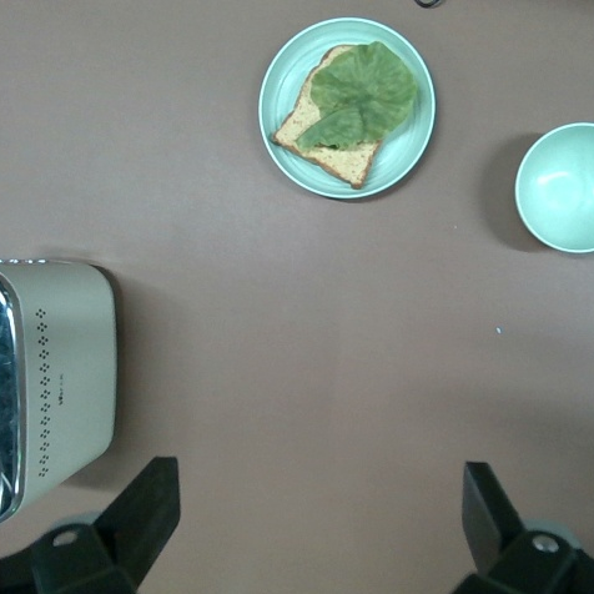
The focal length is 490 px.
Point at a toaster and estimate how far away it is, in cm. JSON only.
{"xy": [30, 321], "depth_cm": 45.0}
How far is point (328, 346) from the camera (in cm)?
59.2
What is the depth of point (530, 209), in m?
0.54
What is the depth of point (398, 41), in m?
0.54
